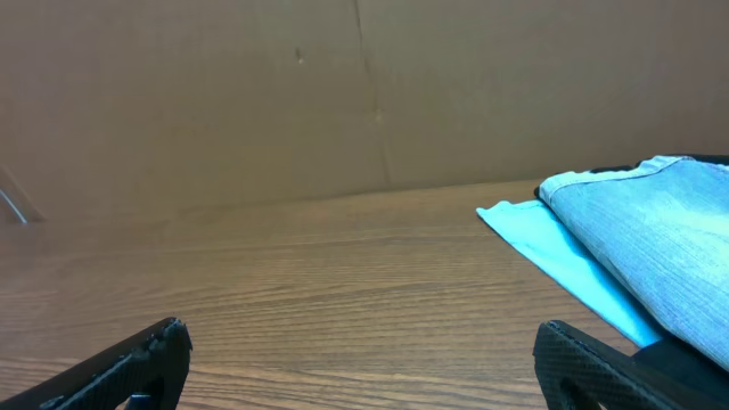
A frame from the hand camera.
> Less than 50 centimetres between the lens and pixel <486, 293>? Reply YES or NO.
YES
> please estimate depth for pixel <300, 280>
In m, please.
Somewhere near 0.453 metres.
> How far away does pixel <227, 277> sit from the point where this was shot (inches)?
It's 19.2 inches away.
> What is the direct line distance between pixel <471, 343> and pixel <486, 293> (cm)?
That's roughly 6.8 centimetres.
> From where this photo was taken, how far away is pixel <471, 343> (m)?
Approximately 0.319 metres.
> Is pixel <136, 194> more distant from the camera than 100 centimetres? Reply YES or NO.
NO
